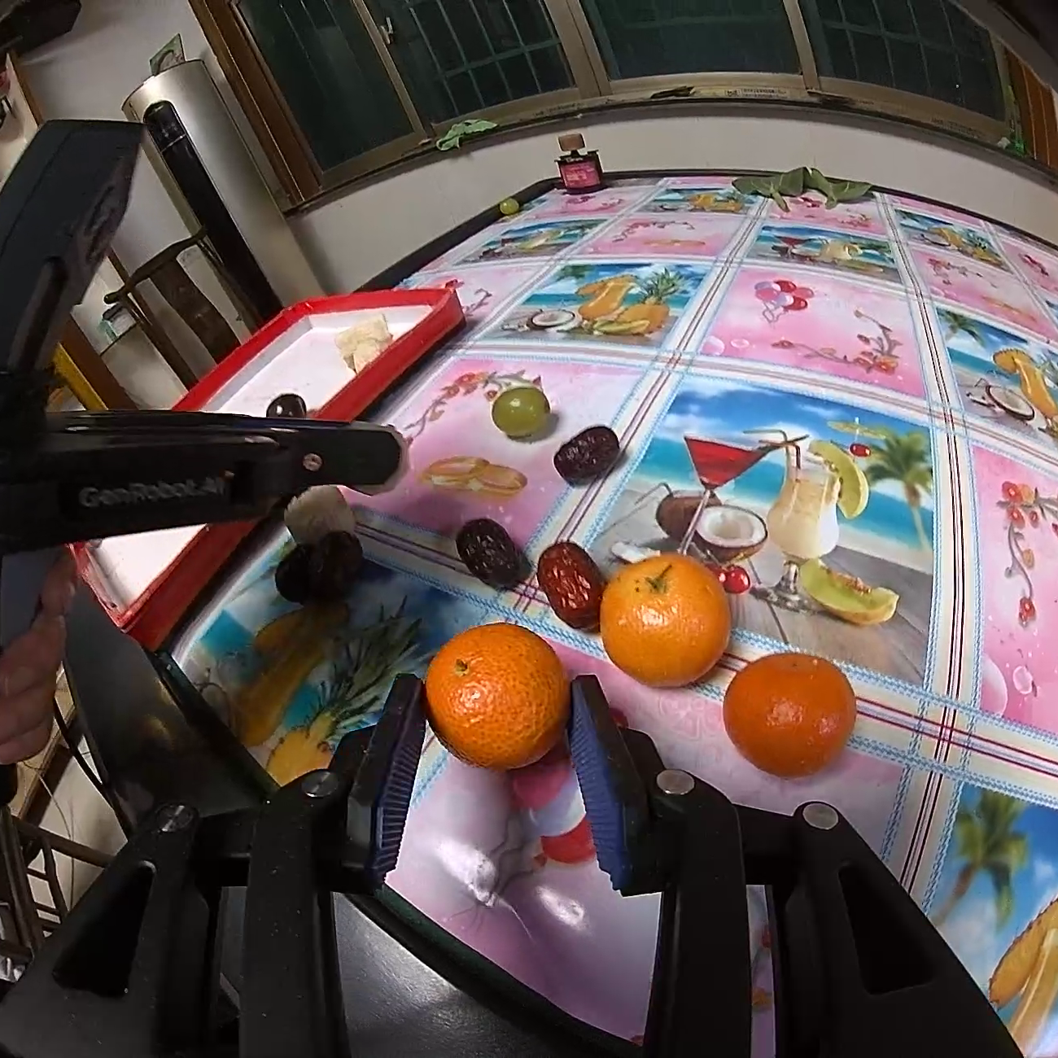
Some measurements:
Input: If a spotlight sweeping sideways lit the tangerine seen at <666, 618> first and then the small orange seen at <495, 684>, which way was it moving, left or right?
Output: left
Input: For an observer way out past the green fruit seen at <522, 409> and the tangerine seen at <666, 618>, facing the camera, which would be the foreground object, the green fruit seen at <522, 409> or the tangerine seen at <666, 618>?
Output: the green fruit
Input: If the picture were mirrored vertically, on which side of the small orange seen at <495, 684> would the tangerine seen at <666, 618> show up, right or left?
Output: right
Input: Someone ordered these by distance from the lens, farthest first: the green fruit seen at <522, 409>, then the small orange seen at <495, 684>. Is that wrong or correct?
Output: correct
